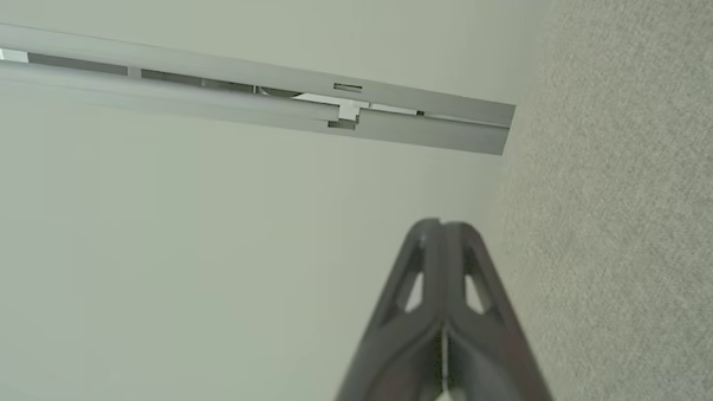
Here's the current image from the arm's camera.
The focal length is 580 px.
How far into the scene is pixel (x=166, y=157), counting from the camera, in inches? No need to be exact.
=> approx. 28 in
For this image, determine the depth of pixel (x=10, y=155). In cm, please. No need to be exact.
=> approx. 71 cm
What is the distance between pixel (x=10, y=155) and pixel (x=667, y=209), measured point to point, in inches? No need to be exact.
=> approx. 28 in
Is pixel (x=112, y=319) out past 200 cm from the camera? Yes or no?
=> no
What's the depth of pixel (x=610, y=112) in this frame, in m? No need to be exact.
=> approx. 0.25 m
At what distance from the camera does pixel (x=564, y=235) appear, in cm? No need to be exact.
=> approx. 29 cm
